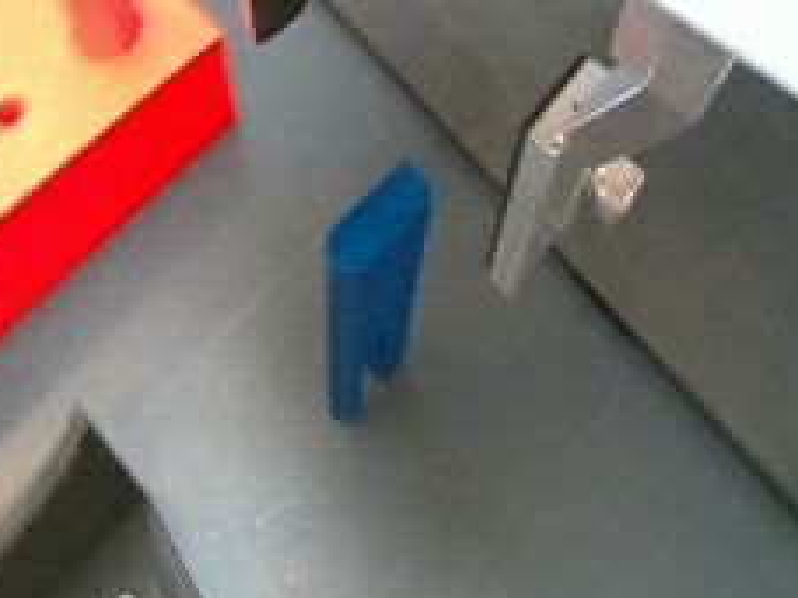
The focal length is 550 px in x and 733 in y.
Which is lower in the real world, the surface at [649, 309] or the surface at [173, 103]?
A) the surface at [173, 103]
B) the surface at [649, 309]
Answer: B
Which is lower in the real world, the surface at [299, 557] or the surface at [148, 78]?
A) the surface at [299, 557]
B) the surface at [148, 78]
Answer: A
